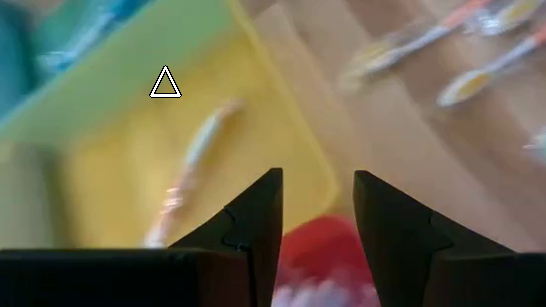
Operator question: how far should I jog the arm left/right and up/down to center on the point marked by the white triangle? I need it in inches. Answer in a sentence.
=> The offset is 5.1 in left and 0.0 in up.
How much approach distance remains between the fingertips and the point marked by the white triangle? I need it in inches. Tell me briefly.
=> Still 7.6 in.
